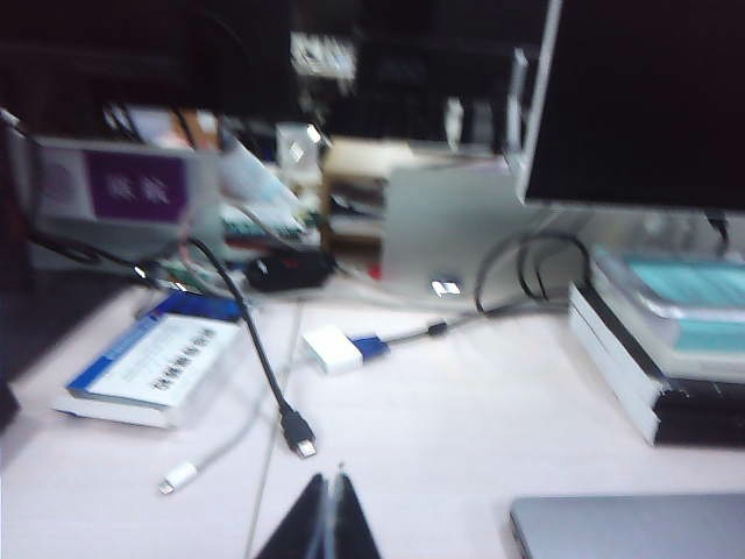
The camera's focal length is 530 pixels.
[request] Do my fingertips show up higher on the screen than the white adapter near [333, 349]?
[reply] no
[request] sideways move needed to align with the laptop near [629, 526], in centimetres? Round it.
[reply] right by 17 cm
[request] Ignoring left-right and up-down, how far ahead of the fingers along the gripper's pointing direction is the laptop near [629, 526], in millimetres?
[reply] approximately 164 mm
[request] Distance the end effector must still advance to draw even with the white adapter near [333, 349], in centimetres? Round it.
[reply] approximately 36 cm
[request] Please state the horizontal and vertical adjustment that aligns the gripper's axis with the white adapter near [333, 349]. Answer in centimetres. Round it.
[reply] left by 4 cm and down by 24 cm
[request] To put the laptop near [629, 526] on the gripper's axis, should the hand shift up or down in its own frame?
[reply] down
